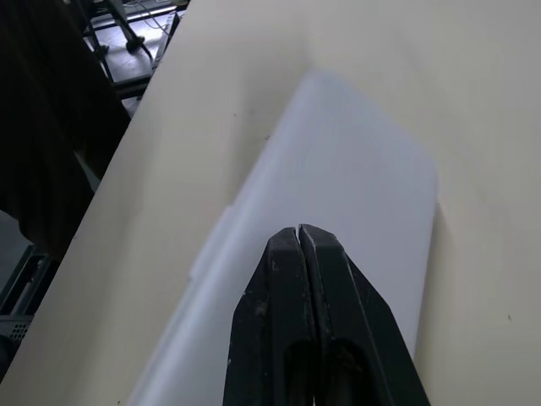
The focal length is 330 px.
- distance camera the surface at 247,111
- 0.290 m
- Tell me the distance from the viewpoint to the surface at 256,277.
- 0.072 m
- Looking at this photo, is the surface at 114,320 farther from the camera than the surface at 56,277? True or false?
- false
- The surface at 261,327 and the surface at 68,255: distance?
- 0.219 m
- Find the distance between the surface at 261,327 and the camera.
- 0.061 m
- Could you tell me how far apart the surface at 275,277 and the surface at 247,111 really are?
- 0.242 m
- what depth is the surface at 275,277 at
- 0.068 m
